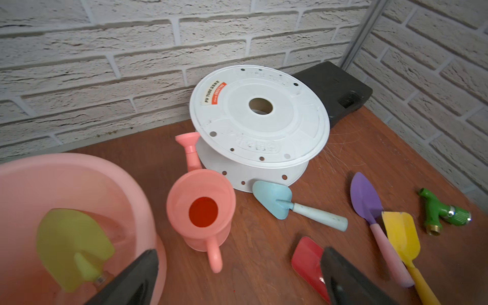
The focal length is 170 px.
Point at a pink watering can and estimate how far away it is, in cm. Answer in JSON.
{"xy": [200, 203], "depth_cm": 24.0}
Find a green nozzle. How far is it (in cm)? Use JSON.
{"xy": [434, 210], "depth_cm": 38.1}
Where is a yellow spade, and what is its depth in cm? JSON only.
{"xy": [75, 247], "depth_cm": 21.3}
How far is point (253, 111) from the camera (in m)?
0.39
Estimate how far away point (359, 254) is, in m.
0.34
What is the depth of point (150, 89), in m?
0.41
